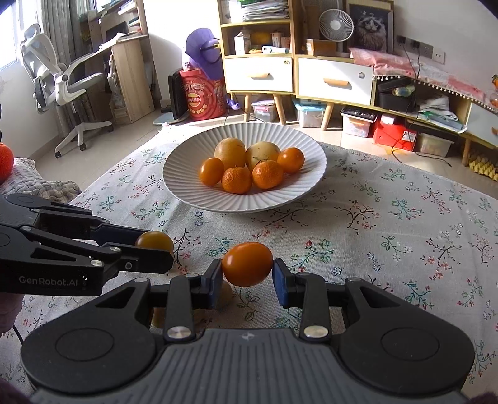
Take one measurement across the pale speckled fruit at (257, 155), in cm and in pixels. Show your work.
Actual size: about 4.6 cm
Endpoints: (245, 160), (278, 147)
Size in the image = sqrt((278 - 245)^2 + (160 - 147)^2) = 35 px
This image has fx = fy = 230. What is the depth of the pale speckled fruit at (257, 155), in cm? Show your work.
Distance = focal length * actual size / size in the image = 230 * 4.6 / 35 = 30.2 cm
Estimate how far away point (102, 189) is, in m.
0.32
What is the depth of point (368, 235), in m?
0.22
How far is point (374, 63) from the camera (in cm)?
75.3
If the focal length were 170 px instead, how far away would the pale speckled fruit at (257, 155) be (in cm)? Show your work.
Distance = focal length * actual size / size in the image = 170 * 4.6 / 35 = 22.3 cm
